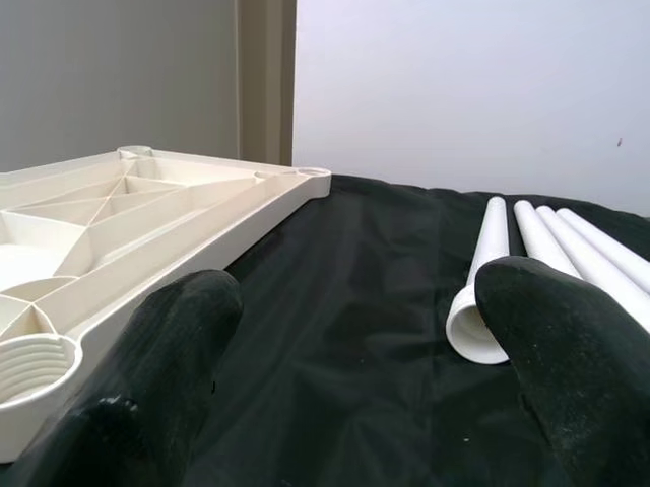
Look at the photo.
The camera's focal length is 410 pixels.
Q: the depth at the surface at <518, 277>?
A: 83 millimeters
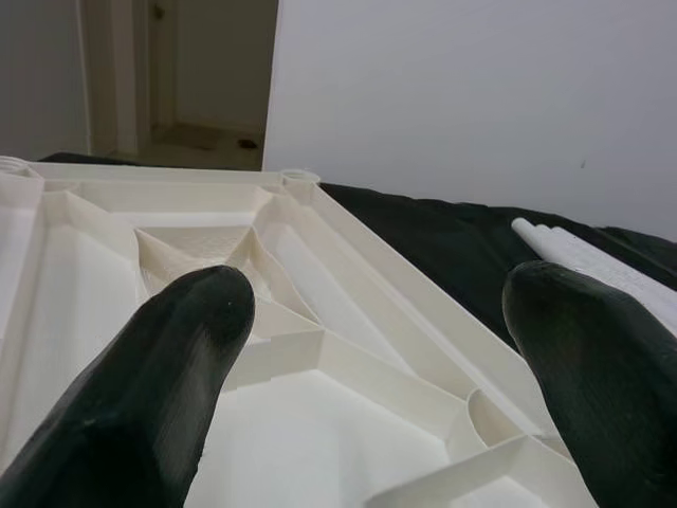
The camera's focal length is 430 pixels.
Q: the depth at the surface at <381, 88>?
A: 606 millimeters
